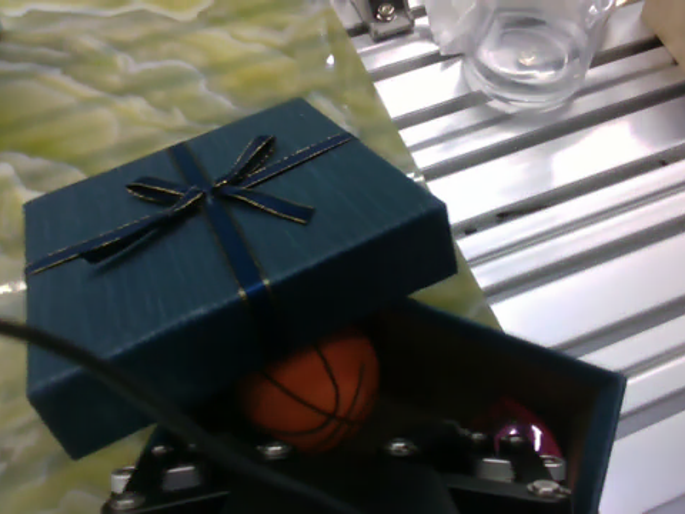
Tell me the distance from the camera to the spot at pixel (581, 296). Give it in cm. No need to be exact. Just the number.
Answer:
32
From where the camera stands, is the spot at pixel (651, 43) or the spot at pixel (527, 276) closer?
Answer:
spot at pixel (527, 276)
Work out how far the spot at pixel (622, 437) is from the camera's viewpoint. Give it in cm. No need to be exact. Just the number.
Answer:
29
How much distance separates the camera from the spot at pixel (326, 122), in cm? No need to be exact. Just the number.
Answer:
31
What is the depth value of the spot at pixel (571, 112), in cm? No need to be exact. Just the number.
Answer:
37
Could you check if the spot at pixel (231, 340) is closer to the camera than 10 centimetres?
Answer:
No
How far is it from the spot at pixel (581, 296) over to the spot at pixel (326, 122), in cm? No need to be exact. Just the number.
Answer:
15
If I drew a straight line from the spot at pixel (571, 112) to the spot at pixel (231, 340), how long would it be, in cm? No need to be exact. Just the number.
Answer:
25
